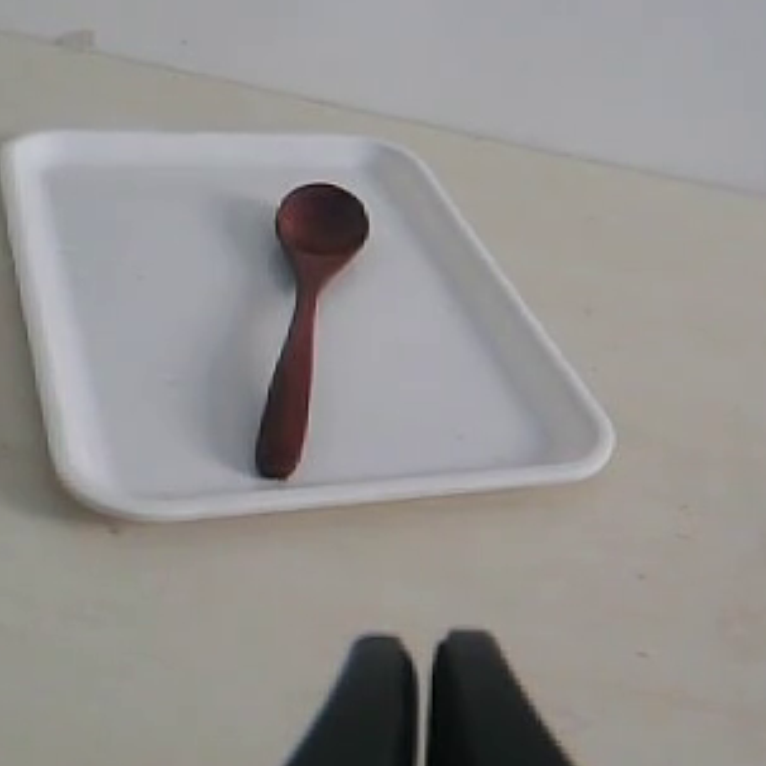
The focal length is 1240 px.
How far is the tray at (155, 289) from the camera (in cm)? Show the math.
Real size ≈ 19.4 cm
Edges: (30, 334), (508, 288)
Apparent size = √((508 − 30)² + (334 − 288)²) = 480 px
Depth = focal length × real size / apparent size = 1240 × 19.4 / 480 = 50.1 cm
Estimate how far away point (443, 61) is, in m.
0.649
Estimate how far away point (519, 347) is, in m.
0.497
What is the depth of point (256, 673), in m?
0.345
